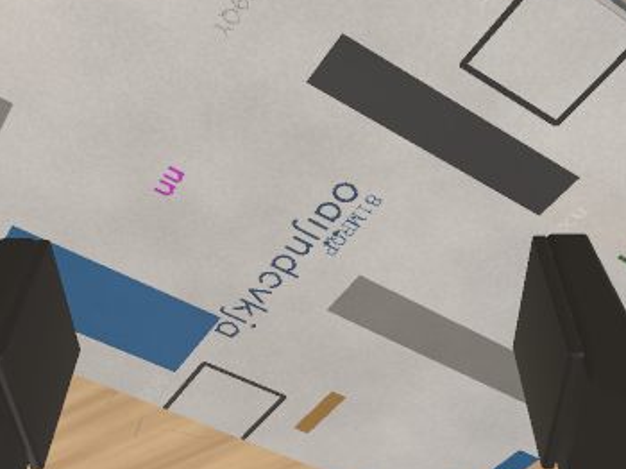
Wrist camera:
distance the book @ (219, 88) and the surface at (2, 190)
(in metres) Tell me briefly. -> Measured in 3D, the distance from the book @ (219, 88) to the surface at (2, 190) is 0.049 metres.
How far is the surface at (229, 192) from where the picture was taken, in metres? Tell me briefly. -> In this image, the depth of the surface at (229, 192) is roughly 0.158 metres.
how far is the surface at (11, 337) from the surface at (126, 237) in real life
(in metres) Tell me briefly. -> The estimated distance from the surface at (11, 337) to the surface at (126, 237) is 0.073 metres.
